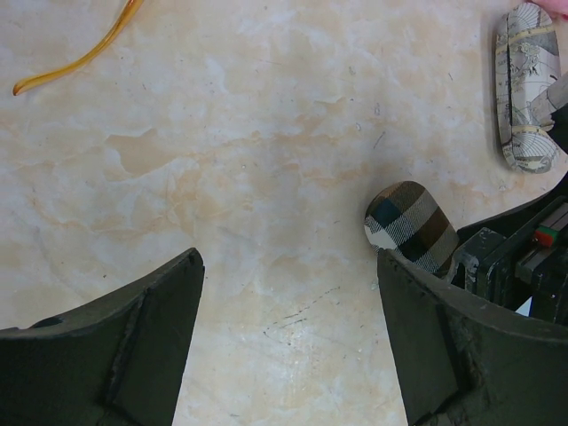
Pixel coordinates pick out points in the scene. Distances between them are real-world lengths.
The segment joining the point at 74,343 and the point at 72,216 has a length of 179 mm.
From the viewpoint of this photo, the point at 74,343 is 61 mm away.
The z-distance from the camera to the point at 296,407 is 254 mm.
From where the picture was taken, the point at 72,216 is about 211 mm away.
Going straight from the point at 296,407 to the point at 245,120 covers 214 mm.
